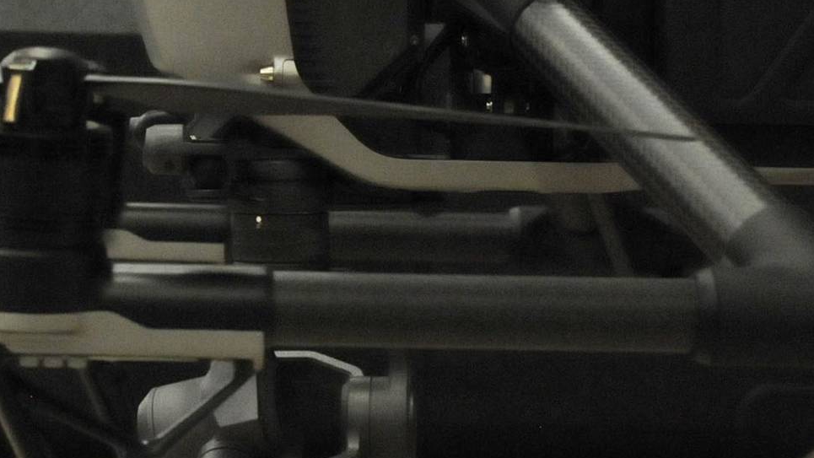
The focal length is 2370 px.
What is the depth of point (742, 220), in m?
0.733
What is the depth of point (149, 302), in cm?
75.0
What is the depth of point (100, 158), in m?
0.743
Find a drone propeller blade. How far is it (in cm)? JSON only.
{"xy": [315, 105], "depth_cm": 72.6}
